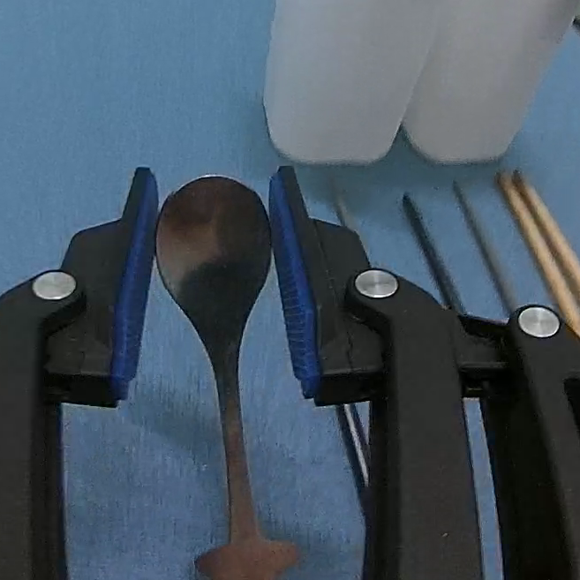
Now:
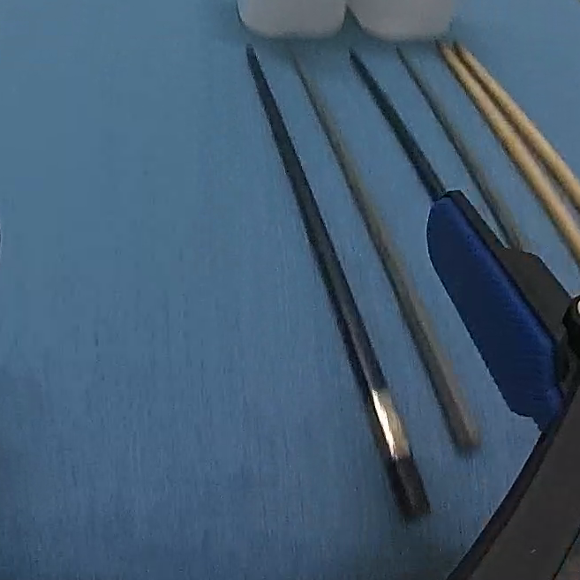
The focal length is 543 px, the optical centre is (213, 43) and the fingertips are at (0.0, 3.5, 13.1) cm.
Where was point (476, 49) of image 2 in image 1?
[538, 181]
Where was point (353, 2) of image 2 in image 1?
[408, 119]
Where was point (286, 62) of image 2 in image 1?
[324, 199]
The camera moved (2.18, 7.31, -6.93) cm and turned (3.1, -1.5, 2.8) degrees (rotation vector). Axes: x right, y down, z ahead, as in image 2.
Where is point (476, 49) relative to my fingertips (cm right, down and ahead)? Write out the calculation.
Match in image 1: (538, 181)
Lens distortion: too large to triangulate
Estimated depth ≈ 32.0 cm
Right of the camera ≈ 16.9 cm
Down from the camera ≈ 0.4 cm
Offset = (right, down, depth) - fingertips = (16.9, 0.4, 32.0) - (0.0, 3.5, 13.1) = (16.9, -3.1, 18.9) cm
Between the fingers? no
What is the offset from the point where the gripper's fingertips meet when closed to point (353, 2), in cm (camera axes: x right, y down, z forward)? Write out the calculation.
Match in image 1: (408, 119)
Lens distortion: small
Corrected for the turn = (408, 119) rotated by (-3.1, 1.5, -2.8) degrees = (430, 140)
Parallax in y = 140 - 2 = 138 px
Pixels from centre = 140 - 43 = 97 px
Depth = (focal length · move down - pixels from centre · move ahead) / parallax = (543 · 7.31 - 97 · (-6.93)) / 138 = (3969.33 - (-672.21)) / 138 = 4641.54 / 138 = 33.6 cm
Right of the camera ≈ 8.9 cm
Down from the camera ≈ -2.6 cm
Offset = (right, down, depth) - fingertips = (8.9, -2.6, 33.6) - (0.0, 3.5, 13.1) = (8.9, -6.1, 20.5) cm
Between the fingers? no
